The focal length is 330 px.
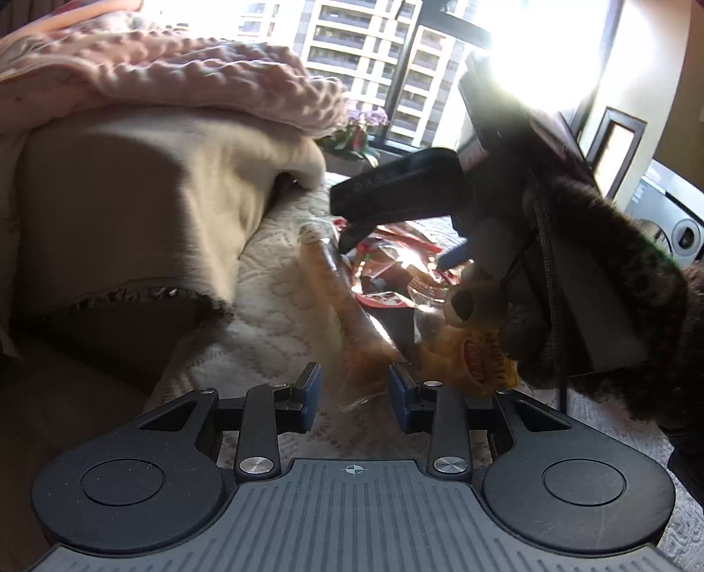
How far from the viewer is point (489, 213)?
14.9 centimetres

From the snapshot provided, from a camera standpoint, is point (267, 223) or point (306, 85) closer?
point (306, 85)

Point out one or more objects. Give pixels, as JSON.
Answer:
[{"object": "clear long pack", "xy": [347, 325]}]

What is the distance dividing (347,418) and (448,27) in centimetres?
228.6

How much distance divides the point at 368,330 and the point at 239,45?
29.3 cm

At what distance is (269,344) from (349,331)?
0.05 m

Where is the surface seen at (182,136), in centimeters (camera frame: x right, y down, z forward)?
(-8.8, -8.0, 14.1)

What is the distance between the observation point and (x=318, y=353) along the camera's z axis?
0.696ft

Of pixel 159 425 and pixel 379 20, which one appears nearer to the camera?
pixel 159 425

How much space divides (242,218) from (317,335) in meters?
0.12

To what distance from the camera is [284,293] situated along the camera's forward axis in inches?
9.75

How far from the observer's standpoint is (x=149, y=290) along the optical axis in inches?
5.01

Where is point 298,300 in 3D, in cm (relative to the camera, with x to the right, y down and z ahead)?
(-4.0, 0.8, 24.5)

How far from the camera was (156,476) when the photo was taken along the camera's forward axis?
0.05 metres

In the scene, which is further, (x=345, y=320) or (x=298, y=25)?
(x=298, y=25)

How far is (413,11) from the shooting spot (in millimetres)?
1536

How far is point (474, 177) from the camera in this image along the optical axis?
14.6cm

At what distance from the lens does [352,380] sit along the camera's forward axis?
0.20 meters
